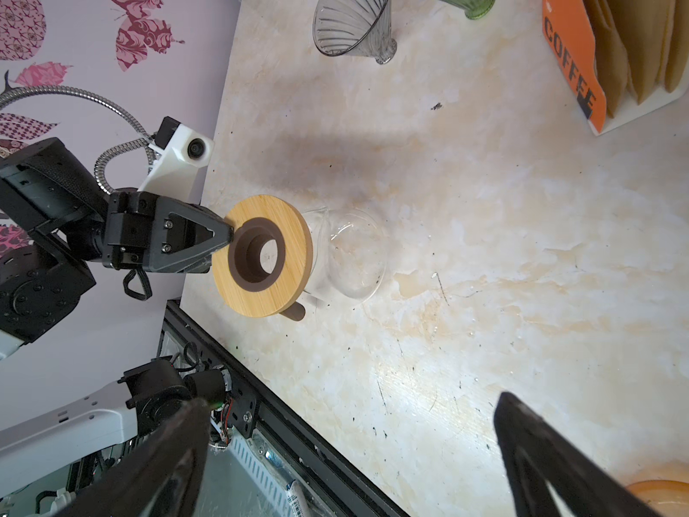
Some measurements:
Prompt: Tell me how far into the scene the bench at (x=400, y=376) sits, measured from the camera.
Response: Roughly 0.330 metres

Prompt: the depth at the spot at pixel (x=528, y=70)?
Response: Roughly 0.267 metres

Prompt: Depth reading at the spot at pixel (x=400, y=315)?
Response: Roughly 0.335 metres

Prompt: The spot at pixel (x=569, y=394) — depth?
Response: Roughly 0.235 metres

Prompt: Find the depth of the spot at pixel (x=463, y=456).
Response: Roughly 0.283 metres

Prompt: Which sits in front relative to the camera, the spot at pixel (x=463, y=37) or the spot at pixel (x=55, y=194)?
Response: The spot at pixel (x=55, y=194)

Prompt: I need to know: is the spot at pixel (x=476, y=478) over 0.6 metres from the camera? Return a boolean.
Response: False

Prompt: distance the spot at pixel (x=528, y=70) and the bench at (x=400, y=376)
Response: Roughly 0.321 metres

